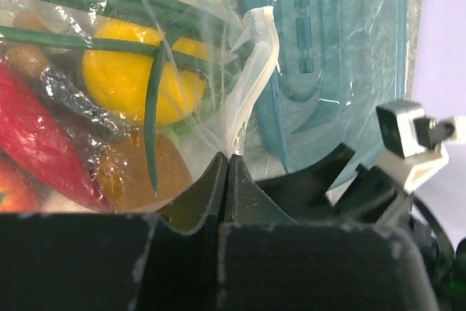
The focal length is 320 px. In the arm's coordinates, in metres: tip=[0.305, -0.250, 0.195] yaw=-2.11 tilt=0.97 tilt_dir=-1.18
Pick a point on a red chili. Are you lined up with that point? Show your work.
Red chili: pixel (33, 130)
Spot straight below the gripper: (126, 125)
Gap right in the picture ≈ -0.062 m
Gap up in the picture ≈ 0.002 m
Picture right, in the arm's axes = (cos(yaw), sin(yaw)) = (cos(-2.11), sin(-2.11)) = (-0.513, -0.858)
Picture up, in the arm's axes = (-sin(yaw), cos(yaw)) = (0.858, -0.513)
Move = gap right × picture right + gap up × picture up = -0.062 × (-0.513, -0.858) + 0.002 × (0.858, -0.513) = (0.034, 0.052) m
Target = tip + move = (0.305, -0.250) + (0.034, 0.052) = (0.339, -0.198) m
Length of the move = √(0.034² + 0.052²) = 0.062 m
Lined up (within 0.02 m)? 0.062 ≥ 0.02, so no
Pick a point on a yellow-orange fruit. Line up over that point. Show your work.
Yellow-orange fruit: pixel (130, 80)
Spot straight below the gripper: (126, 125)
Gap right in the picture ≈ 0.003 m
Gap up in the picture ≈ 0.033 m
Picture right, in the arm's axes = (cos(yaw), sin(yaw)) = (cos(-2.11), sin(-2.11)) = (-0.513, -0.858)
Picture up, in the arm's axes = (-sin(yaw), cos(yaw)) = (0.858, -0.513)
Move = gap right × picture right + gap up × picture up = 0.003 × (-0.513, -0.858) + 0.033 × (0.858, -0.513) = (0.027, -0.020) m
Target = tip + move = (0.305, -0.250) + (0.027, -0.020) = (0.332, -0.270) m
Length of the move = √(0.027² + (-0.020)²) = 0.034 m
Lined up before moving (within 0.02 m)? 0.034 ≥ 0.02, so no
